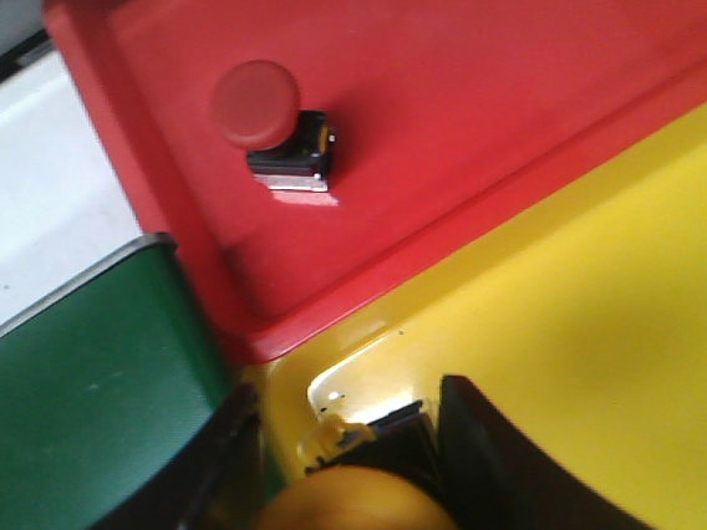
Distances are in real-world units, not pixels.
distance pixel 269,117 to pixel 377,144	0.085 m
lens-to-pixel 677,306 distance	0.275 m
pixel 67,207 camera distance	0.341 m
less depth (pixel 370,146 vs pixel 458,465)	Pixel 458,465
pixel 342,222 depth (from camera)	0.310 m
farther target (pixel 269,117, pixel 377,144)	Pixel 377,144
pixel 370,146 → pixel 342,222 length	0.043 m
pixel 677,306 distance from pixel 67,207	0.314 m
